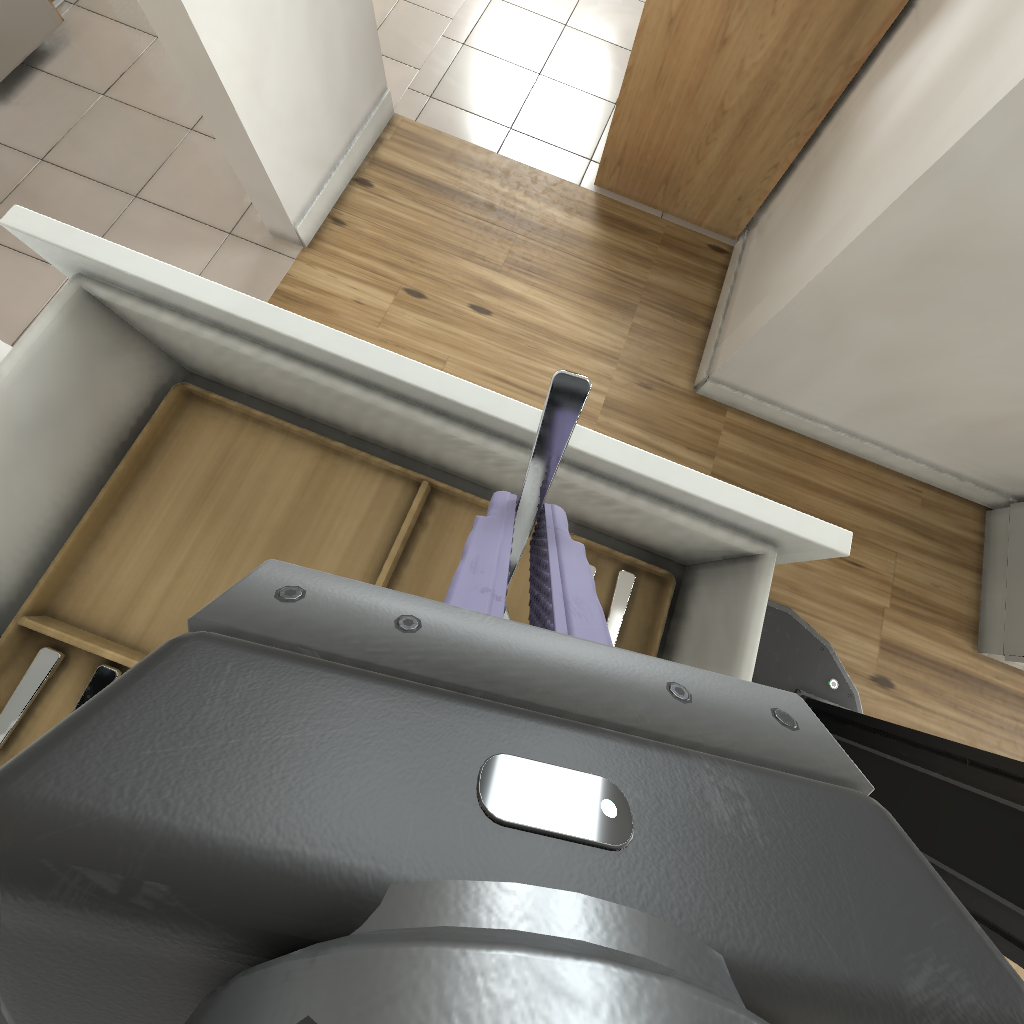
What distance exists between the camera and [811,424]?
1222 mm

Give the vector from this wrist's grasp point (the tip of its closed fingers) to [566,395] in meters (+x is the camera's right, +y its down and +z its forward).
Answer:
(0.015, -0.049, -0.038)

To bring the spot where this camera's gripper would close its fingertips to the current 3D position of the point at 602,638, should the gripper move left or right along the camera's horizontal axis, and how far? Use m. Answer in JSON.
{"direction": "right", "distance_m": 0.017}

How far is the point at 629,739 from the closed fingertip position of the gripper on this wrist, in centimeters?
13.3

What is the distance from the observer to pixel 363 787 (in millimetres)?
41

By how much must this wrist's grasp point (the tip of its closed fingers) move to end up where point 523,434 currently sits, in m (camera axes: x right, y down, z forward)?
(0.002, -0.055, 0.062)

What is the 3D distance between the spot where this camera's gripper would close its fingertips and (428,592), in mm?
174

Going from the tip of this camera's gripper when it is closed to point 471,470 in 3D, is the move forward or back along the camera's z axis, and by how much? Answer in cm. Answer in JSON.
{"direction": "forward", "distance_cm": 13.9}

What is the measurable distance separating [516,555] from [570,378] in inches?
3.54

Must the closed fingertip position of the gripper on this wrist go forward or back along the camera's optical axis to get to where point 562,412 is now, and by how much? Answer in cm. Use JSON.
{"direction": "back", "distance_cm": 3.4}

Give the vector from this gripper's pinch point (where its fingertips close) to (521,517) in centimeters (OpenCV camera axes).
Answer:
(-0.1, -0.2, -0.5)

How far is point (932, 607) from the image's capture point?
118.6cm

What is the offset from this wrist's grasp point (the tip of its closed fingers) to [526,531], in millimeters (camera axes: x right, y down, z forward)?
(1, 5, -1)

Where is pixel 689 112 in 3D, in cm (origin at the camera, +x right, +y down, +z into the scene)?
(54.4, -122.4, 116.5)

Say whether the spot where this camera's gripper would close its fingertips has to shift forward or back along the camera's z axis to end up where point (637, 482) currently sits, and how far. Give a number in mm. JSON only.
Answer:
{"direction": "forward", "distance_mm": 66}

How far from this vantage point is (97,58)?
1368 mm

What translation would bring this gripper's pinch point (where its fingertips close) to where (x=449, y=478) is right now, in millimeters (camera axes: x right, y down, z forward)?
(-64, -35, 170)

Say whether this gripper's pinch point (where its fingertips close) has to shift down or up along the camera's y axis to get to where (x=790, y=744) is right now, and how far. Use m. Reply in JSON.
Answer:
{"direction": "down", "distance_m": 0.035}
